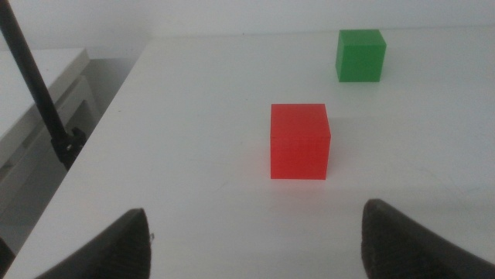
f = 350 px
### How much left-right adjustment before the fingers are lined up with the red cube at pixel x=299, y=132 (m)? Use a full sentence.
I need to move sideways to line up with the red cube at pixel x=299, y=132, and the move is 0.039 m right.

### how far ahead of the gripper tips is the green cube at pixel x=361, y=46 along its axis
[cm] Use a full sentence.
The green cube at pixel x=361, y=46 lies ahead of the gripper tips, along the gripper axis, by 33.3 cm.

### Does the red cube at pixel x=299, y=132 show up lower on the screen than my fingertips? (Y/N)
N.

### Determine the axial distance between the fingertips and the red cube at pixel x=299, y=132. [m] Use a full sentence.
Looking down the gripper's axis, the fingertips are behind the red cube at pixel x=299, y=132 by 0.172 m.

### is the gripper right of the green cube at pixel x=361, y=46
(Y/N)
N

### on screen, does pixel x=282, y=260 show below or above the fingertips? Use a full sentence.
Pixel x=282, y=260 appears below the fingertips in the image.

